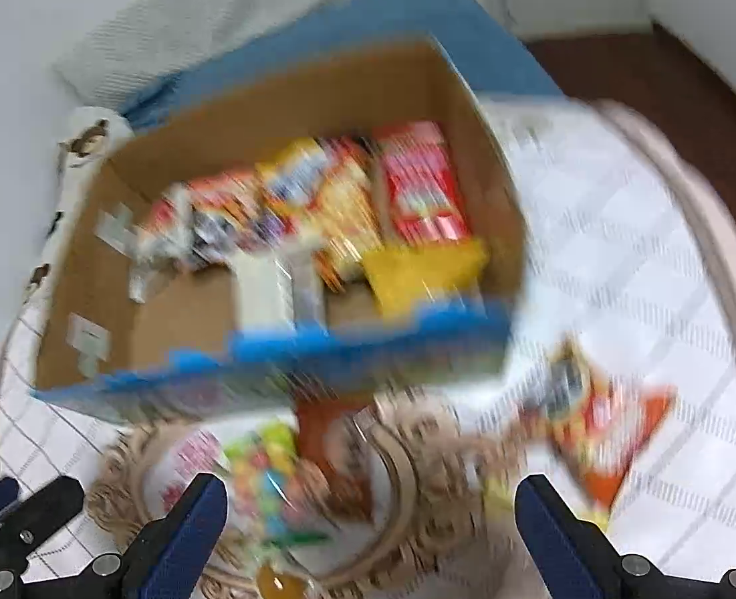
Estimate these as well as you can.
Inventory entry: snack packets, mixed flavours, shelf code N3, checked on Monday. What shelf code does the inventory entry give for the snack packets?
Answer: The shelf code given for the snack packets is N3.
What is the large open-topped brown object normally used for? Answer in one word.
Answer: Storage
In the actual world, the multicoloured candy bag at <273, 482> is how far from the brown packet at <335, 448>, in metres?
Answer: ~0.055 m.
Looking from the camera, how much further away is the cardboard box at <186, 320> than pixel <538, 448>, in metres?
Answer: ~0.099 m.
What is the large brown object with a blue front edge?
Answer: An open cardboard box
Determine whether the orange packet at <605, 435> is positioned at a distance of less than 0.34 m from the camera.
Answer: Yes.
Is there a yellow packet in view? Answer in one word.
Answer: Yes
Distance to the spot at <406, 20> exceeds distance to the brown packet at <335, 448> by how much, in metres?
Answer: ~0.721 m.
